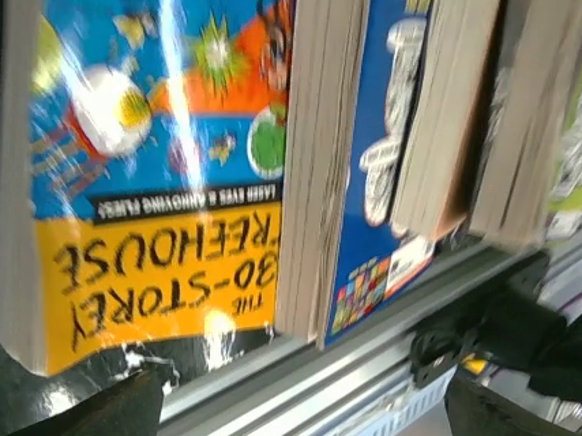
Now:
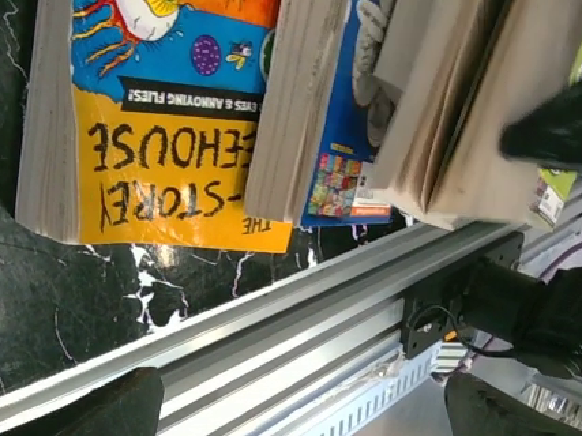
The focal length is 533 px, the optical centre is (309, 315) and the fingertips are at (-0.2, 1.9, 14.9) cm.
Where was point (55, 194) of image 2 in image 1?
[23, 325]
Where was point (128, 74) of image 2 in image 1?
[98, 191]
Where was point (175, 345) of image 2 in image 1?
[168, 405]
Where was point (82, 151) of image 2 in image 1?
[47, 280]
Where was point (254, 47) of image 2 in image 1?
[239, 136]
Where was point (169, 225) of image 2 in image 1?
[151, 322]
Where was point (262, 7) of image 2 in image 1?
[247, 96]
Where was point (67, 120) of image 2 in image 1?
[30, 254]
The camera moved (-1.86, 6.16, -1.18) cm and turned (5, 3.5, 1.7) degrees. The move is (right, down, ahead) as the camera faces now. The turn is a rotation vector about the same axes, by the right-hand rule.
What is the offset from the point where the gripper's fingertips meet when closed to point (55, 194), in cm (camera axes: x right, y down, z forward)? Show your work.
Same point in image 1: (23, 325)
Lens distortion: small
With the camera's turn undone = (23, 325) rotated by (-5, -3.5, -1.7) degrees = (-21, 382)
Parallax in y = 382 - 194 = 188 px
Pixels from centre = 382 - 315 = 67 px
Depth = (focal length × move down - pixels from centre × move ahead) / parallax = (533 × 6.16 - 67 × (-1.18)) / 188 = (3283.28 - (-79.06)) / 188 = 3362.34 / 188 = 17.9 cm
Right of the camera = (x - centre x) × depth / focal length = (55 - 309) × 17.9 / 533 = -8.5 cm
Down from the camera = (y - centre y) × depth / focal length = (194 - 315) × 17.9 / 533 = -4.1 cm
From the fingertips = (right, down, depth) - fingertips = (-8.5, -4.1, 17.9) - (-0.2, 1.9, 14.9) = (-8.3, -6.0, 3.0) cm
Would closing now pinch that exact spot? no
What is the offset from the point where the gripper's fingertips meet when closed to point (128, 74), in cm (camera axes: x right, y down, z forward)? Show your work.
Same point in image 1: (98, 191)
Lens distortion: small
With the camera's turn undone = (98, 191) rotated by (-5, -3.5, -1.7) degrees = (60, 243)
Parallax in y = 243 - 74 = 169 px
Pixels from centre = 243 - 315 = -72 px
Depth = (focal length × move down - pixels from centre × move ahead) / parallax = (533 × 6.16 - (-72) × (-1.18)) / 169 = (3283.28 - 84.96) / 169 = 3198.32 / 169 = 18.9 cm
Right of the camera ≈ -6.5 cm
Down from the camera ≈ -8.7 cm
From the fingertips = (right, down, depth) - fingertips = (-6.5, -8.7, 18.9) - (-0.2, 1.9, 14.9) = (-6.3, -10.6, 4.0) cm
Would closing now pinch that exact spot? no
